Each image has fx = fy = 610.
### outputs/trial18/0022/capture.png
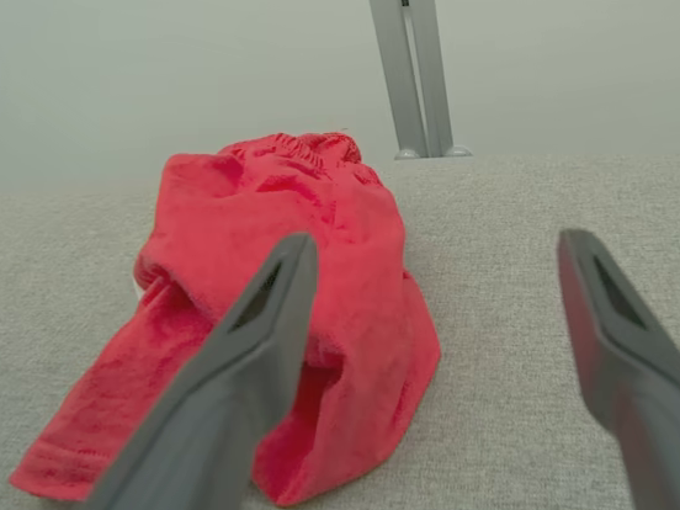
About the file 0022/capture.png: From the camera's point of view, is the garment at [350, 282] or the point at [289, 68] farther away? point at [289, 68]
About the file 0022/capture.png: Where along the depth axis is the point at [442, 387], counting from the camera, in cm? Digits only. 26.5
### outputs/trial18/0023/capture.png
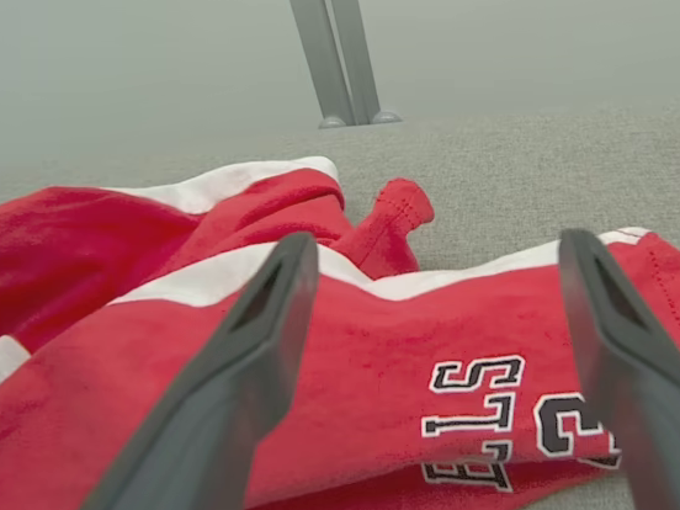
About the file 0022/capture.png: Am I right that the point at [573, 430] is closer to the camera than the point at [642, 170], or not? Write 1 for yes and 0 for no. 1
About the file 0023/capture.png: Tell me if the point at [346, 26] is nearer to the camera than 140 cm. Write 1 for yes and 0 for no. 1
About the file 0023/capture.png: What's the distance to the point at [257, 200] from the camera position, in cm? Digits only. 27.2
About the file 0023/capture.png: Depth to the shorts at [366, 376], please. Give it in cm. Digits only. 17.3
